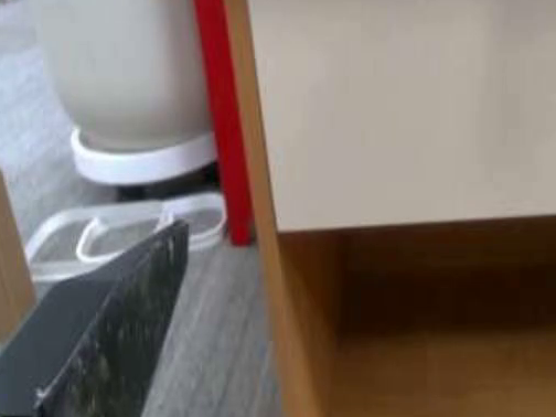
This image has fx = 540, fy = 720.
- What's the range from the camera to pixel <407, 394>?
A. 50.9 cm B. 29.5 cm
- A.
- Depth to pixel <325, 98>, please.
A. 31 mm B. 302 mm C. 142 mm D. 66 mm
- B.
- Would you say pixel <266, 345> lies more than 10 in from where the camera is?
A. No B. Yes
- B.
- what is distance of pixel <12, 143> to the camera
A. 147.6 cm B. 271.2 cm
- A.
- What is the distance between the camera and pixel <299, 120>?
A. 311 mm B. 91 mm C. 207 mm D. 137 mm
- A.
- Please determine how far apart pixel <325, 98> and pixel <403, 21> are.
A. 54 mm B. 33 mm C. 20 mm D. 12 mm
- A.
